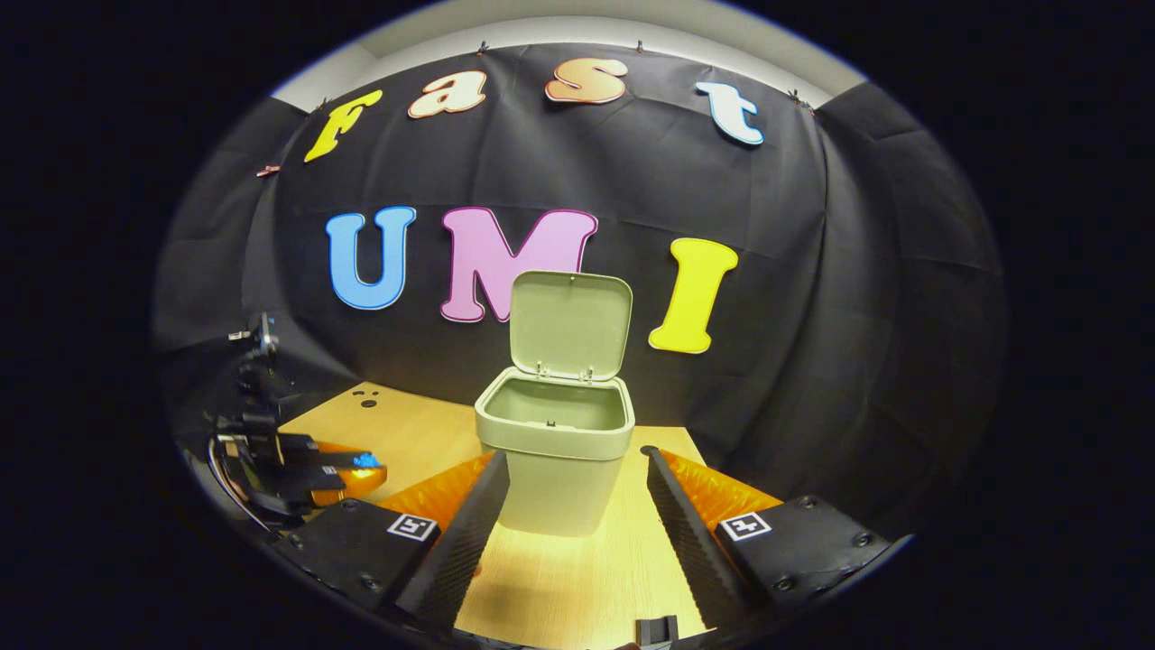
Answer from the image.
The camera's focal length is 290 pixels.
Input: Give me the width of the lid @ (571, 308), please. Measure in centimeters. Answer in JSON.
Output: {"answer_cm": 19.1}
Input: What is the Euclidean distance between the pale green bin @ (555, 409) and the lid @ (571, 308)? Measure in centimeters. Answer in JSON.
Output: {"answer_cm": 23.3}
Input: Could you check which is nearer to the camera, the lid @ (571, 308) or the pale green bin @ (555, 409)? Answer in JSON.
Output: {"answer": "lid"}
